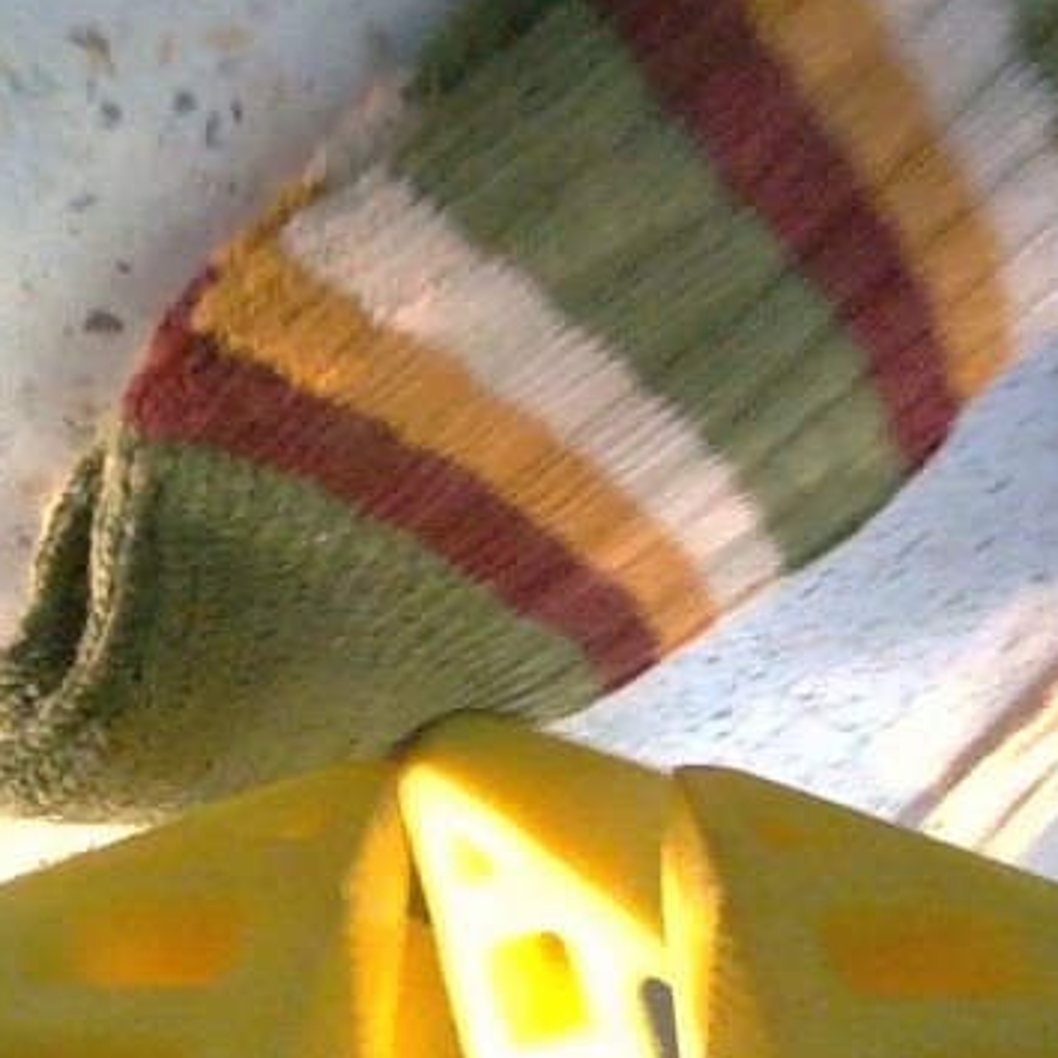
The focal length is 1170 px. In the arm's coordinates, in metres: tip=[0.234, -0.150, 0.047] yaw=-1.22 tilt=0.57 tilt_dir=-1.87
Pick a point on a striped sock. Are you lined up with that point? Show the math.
Striped sock: at (566, 366)
Where the gripper would land: (396, 559)
Error right in the image ~ 0.018 m
Error up in the image ~ 0.018 m
Image right, in the arm's axes = (cos(yaw), sin(yaw)) = (cos(-1.22), sin(-1.22)) = (0.344, -0.939)
Image up, in the arm's axes = (-sin(yaw), cos(yaw)) = (0.939, 0.344)
Move = error right * image right + error up * image up = 0.018 * (0.344, -0.939) + 0.018 * (0.939, 0.344) = (0.023, -0.011) m
New position = tip + move = (0.234, -0.150) + (0.023, -0.011) = (0.257, -0.161) m
Length of the move = sqrt(0.023**2 + (-0.011)**2) = 0.025 m
Lined up (within 0.02 m)? 0.025 >= 0.02, so no
